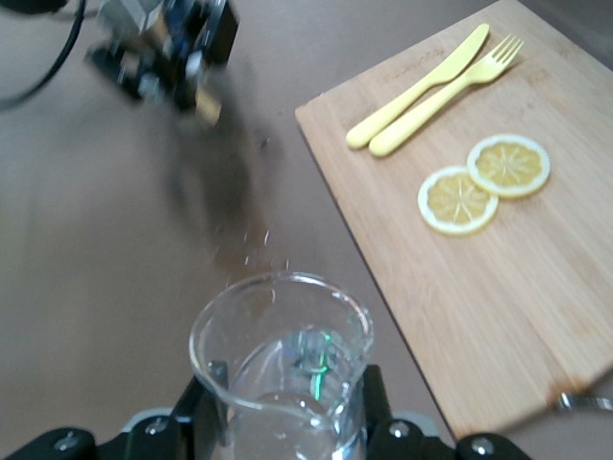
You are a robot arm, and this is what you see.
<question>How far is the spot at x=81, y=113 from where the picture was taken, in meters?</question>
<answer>About 0.634 meters.</answer>
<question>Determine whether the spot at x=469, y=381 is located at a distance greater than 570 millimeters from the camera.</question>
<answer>No</answer>
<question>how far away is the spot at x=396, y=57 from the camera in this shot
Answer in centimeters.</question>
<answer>Approximately 44.4 centimeters.</answer>
